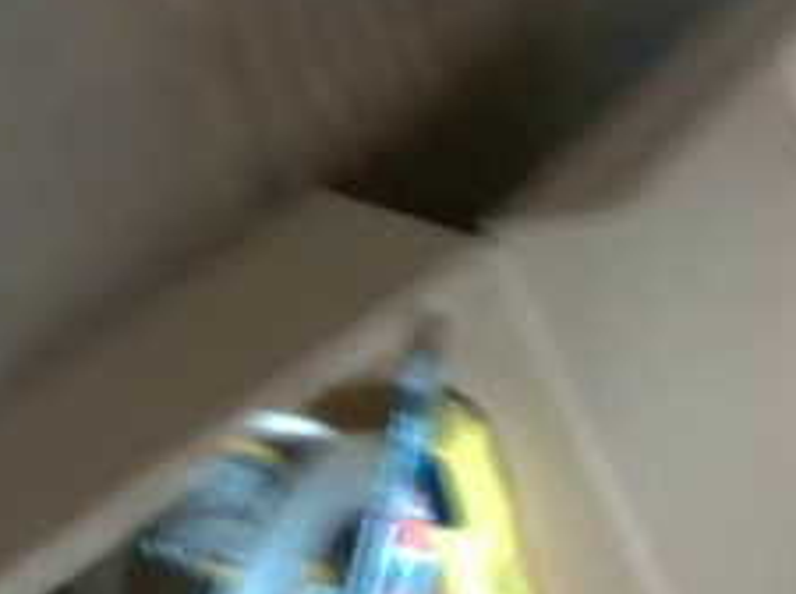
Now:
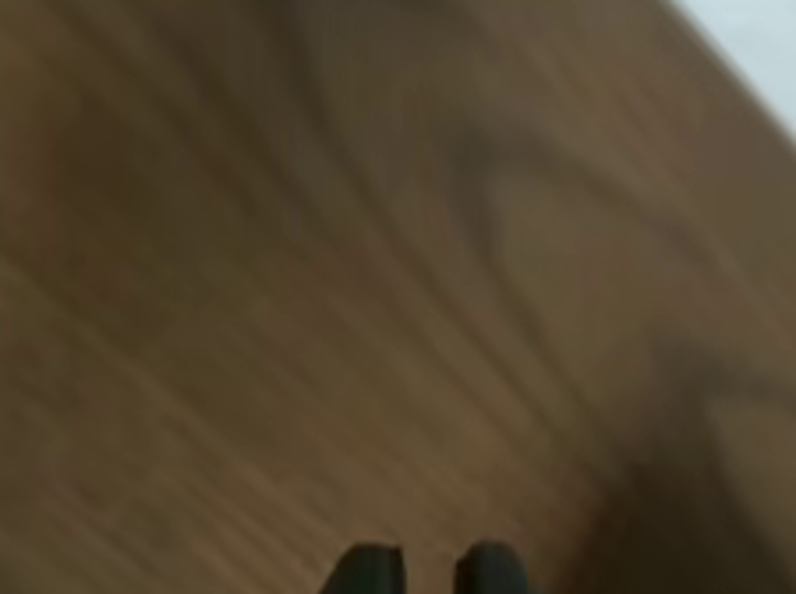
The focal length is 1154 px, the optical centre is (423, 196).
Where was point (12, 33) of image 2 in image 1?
out of view
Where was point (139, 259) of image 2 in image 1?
out of view
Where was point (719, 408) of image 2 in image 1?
out of view
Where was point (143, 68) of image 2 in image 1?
out of view
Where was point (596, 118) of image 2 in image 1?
out of view
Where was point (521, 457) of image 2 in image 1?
out of view
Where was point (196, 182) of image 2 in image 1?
out of view
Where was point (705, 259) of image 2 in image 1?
out of view
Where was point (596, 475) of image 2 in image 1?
out of view
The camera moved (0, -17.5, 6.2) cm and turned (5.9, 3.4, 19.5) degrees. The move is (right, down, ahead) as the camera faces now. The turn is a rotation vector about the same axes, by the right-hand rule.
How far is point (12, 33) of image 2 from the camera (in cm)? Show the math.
Same point in image 1: out of view, so can't triangulate
Estimated depth ≈ 27.8 cm
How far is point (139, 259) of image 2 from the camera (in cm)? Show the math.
Same point in image 1: out of view, so can't triangulate
Estimated depth ≈ 28.8 cm
